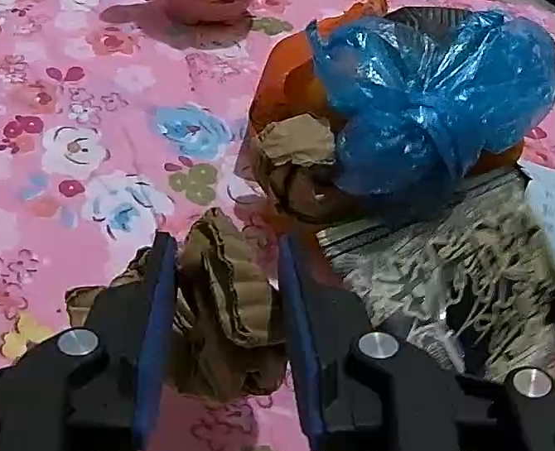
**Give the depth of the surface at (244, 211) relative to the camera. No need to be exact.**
24cm.

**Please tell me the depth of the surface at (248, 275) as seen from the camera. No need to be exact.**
12cm.

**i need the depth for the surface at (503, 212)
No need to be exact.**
21cm.

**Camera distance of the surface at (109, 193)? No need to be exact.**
23cm.

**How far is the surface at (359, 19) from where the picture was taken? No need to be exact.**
21cm.

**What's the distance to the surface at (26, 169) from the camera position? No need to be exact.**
23cm.

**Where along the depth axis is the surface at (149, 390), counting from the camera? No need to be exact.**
8cm.

